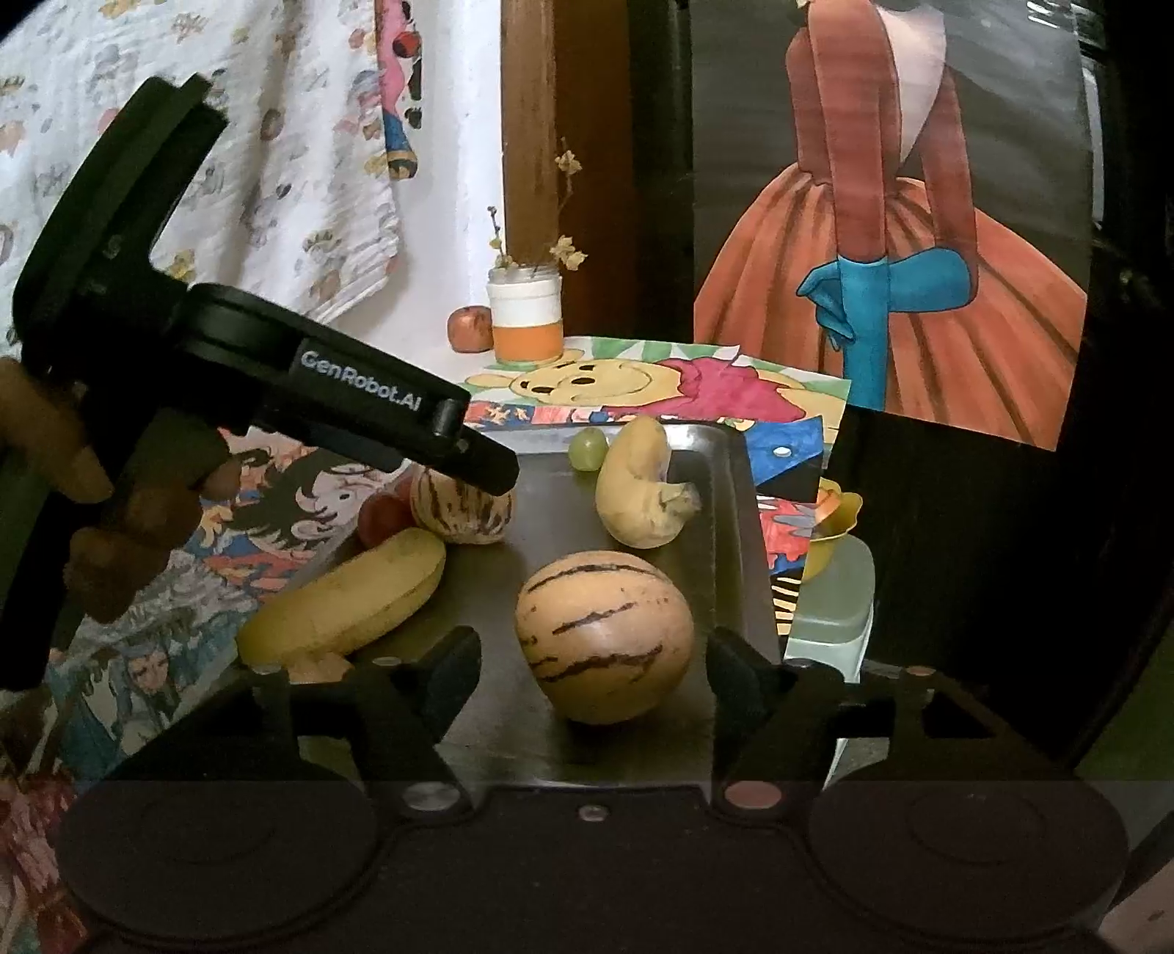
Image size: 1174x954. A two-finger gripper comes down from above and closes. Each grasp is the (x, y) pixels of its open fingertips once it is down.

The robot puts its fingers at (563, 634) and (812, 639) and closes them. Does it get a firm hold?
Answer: No

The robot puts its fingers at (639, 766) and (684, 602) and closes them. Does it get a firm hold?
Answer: Yes

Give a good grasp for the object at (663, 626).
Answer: [[466, 639], [750, 678]]

